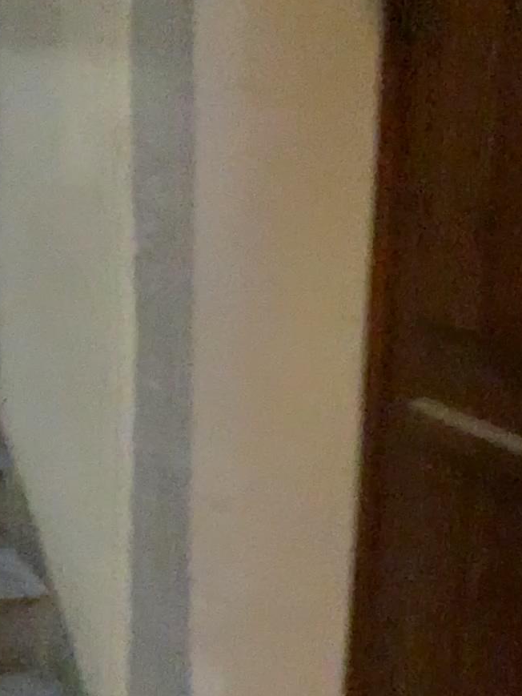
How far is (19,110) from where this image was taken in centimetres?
258

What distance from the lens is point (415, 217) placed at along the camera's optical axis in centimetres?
173

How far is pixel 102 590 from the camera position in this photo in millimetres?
2288

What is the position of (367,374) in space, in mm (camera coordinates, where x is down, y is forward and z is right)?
(38, 1844, 154)

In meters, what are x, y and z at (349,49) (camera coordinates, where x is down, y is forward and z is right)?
(-0.41, 1.79, 0.12)

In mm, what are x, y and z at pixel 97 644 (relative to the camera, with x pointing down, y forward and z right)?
(537, 2336, -296)

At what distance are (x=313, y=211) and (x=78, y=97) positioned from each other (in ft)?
1.95

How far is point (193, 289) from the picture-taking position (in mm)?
1792

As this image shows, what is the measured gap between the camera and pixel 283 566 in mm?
1888

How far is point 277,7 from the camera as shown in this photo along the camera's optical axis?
5.71 feet

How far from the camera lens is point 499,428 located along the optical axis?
1.54 metres

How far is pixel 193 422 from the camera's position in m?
1.82

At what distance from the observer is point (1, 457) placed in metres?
2.88
